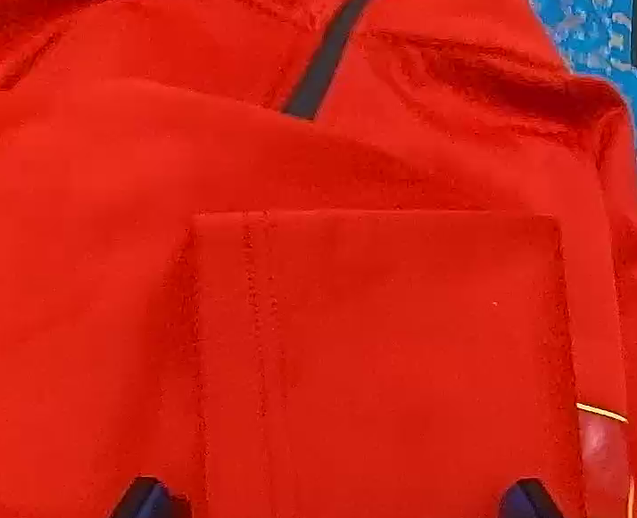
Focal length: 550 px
Q: checking depth order, the point at 201,168 or the point at 525,335 nearer the camera? Answer in a sentence.
A: Of the two, the point at 201,168 and the point at 525,335, the one nearest the camera is the point at 525,335.
Q: For this image, is the point at 496,267 less than 5.7 cm away from the camera?
A: No
Q: The point at 357,135 from the point at 117,357, distance? Measure in centimetres. Answer in a sentence.
A: A straight line from the point at 357,135 to the point at 117,357 would be 10.7 cm long.
Q: how far is the point at 141,405 from the point at 496,267 in real life
Measure in centimetres. Reply in plain English.
A: Straight-line distance, the point at 496,267 to the point at 141,405: 9.8 cm.
Q: The point at 525,335 from the point at 432,5, distance? Measure in centimetres. Answer in a sentence.
A: Going straight from the point at 525,335 to the point at 432,5 covers 15.5 cm.
Q: Checking: how far is the point at 357,135 from my camera right now? Measure in centimetres. Answer in a sentence.
A: The estimated depth of the point at 357,135 from the camera is 18.6 cm.
Q: In terms of distance from the camera, by what margin does the point at 432,5 exceed the point at 141,405? Measure in centimetres. Answer in a sentence.
A: The front-to-back separation from the point at 141,405 back to the point at 432,5 is 8.6 cm.
